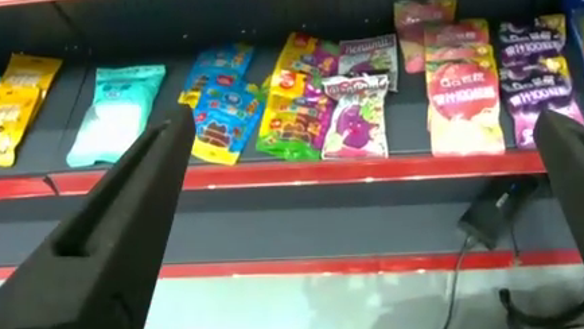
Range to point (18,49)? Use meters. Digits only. 0.927
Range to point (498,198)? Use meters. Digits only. 0.940
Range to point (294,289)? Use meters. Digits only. 1.074
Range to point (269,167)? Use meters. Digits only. 0.711
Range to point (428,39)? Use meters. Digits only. 0.731
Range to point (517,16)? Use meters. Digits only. 0.733
